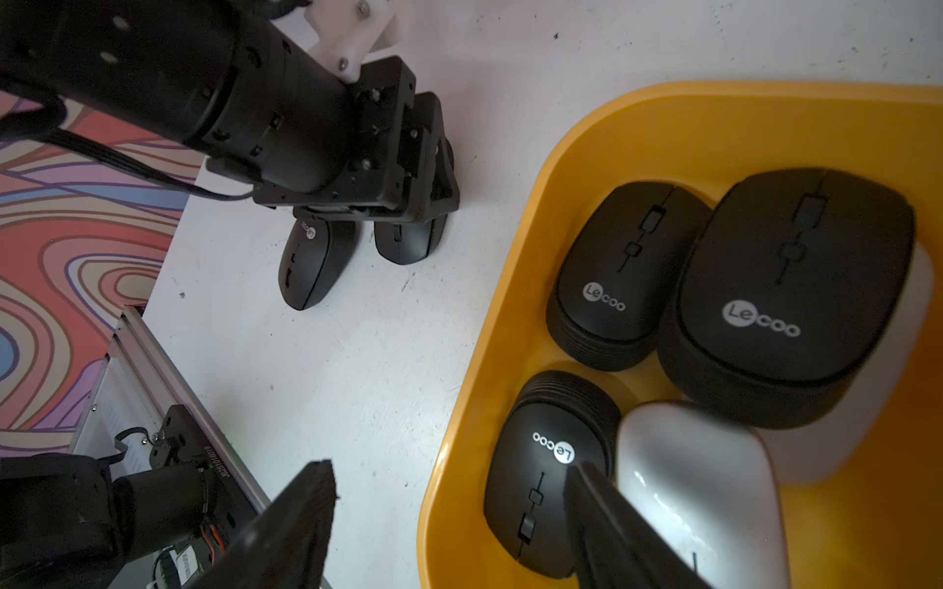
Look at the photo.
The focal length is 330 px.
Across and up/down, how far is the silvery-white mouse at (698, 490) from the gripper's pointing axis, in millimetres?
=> 98 mm to the right; 40 mm down
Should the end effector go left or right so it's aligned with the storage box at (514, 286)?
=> right
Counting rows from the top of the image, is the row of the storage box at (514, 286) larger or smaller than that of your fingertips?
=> smaller
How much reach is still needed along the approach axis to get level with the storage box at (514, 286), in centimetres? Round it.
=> approximately 8 cm
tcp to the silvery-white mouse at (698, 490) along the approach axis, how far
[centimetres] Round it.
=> approximately 3 cm
